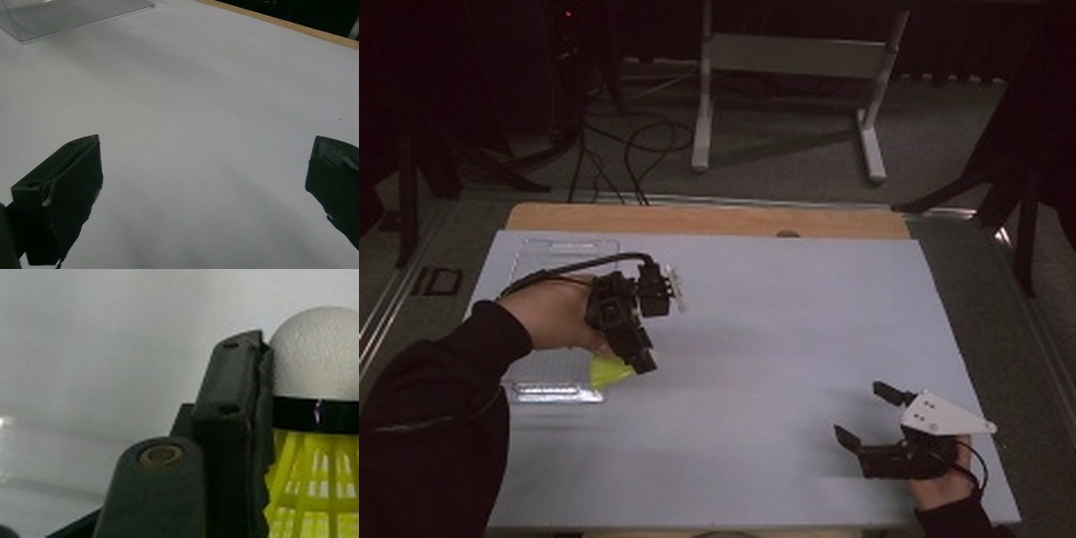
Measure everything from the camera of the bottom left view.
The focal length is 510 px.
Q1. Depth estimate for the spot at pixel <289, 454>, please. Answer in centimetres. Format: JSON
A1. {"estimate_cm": 9.6}

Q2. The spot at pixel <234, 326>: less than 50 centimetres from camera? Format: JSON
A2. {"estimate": true}

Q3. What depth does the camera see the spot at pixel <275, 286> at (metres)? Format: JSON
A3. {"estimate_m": 0.240}

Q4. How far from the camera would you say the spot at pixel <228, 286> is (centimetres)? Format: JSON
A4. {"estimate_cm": 24.2}

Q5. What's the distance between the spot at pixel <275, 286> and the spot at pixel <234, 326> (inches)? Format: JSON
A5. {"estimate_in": 1.1}

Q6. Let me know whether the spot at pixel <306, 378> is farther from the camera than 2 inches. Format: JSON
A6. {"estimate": true}

